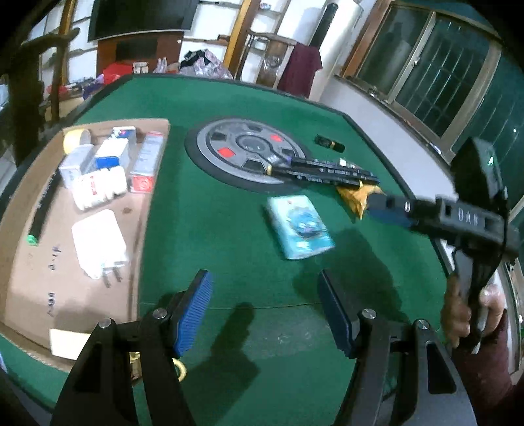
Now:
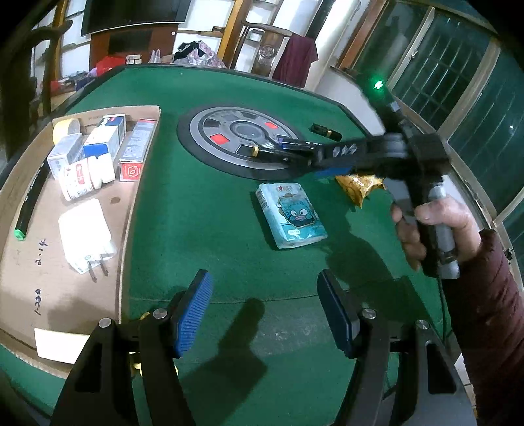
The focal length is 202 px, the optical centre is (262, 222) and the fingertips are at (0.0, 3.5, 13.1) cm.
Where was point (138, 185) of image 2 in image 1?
[150, 198]
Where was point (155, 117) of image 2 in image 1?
[164, 131]
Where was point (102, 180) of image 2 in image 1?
[114, 191]
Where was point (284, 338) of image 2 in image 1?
[285, 341]
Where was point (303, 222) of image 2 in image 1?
[311, 234]
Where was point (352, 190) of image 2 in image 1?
[352, 202]
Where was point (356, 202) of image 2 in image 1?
[357, 214]
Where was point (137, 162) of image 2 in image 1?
[148, 175]
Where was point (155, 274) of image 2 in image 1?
[166, 282]
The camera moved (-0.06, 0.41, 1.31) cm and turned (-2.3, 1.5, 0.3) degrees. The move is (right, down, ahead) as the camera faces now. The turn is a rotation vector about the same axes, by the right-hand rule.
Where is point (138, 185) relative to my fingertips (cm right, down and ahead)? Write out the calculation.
Match in image 1: (150, 198)
Lens distortion: too large to triangulate
Estimated depth ≈ 15.5 cm
Right of the camera ≈ -11.2 cm
Down from the camera ≈ -3.3 cm
From the fingertips = (right, down, depth) − fingertips = (-11.2, -3.3, 15.5) − (0.0, 3.5, 13.1) = (-11.2, -6.8, 2.4) cm
Between the fingers? no
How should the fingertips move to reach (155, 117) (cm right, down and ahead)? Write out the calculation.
Match in image 1: (164, 131)
Lens distortion: too large to triangulate
Estimated depth ≈ 22.1 cm
Right of the camera ≈ -14.8 cm
Down from the camera ≈ -14.5 cm
From the fingertips = (right, down, depth) − fingertips = (-14.8, -14.5, 22.1) − (0.0, 3.5, 13.1) = (-14.8, -18.0, 9.0) cm
Between the fingers? no
